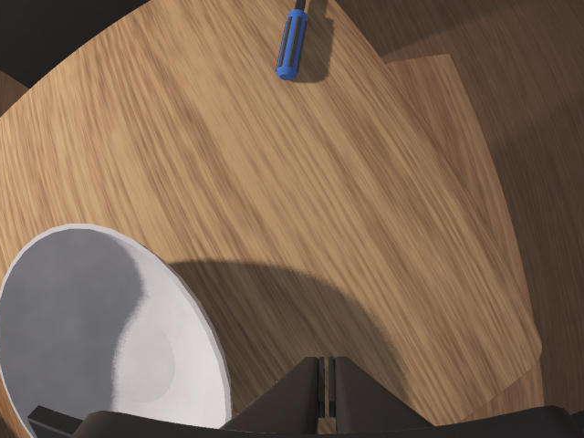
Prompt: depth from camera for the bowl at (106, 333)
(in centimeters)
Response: Around 22.1 cm.

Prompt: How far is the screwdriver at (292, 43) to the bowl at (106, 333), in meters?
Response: Looks like 0.249 m.

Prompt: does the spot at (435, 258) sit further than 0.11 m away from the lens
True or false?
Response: true

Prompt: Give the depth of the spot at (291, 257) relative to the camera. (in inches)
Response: About 8.7 in from the camera.

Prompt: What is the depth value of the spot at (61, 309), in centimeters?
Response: It's about 21.4 cm away.

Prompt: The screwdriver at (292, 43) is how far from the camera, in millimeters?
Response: 222 mm or so.

